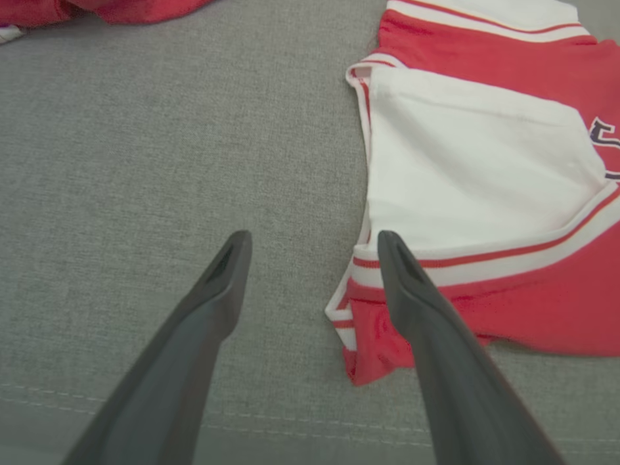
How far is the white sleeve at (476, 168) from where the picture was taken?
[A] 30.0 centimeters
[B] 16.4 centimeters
[B]
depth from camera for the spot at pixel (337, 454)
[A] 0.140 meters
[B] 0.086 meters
[A]
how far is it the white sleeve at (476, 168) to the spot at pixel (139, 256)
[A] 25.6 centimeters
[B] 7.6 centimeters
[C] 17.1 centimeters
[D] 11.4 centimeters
[C]
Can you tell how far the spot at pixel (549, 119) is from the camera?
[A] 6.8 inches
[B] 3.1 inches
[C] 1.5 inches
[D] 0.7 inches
[A]
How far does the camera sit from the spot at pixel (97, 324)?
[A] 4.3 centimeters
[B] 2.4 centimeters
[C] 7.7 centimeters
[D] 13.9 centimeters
[D]
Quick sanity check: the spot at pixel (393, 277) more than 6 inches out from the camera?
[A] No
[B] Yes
[A]
